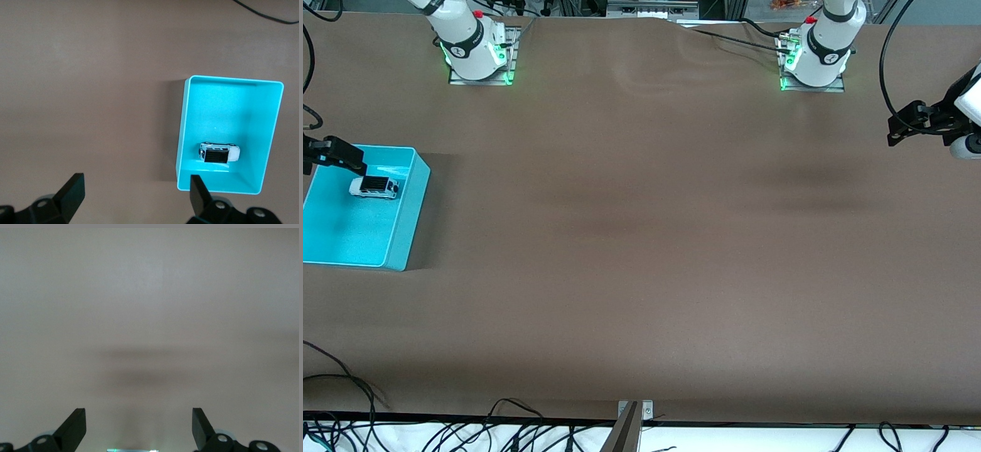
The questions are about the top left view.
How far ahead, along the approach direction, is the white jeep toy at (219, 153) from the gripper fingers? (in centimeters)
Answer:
34.4 cm
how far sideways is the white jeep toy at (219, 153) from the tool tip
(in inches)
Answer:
right 8.4 in
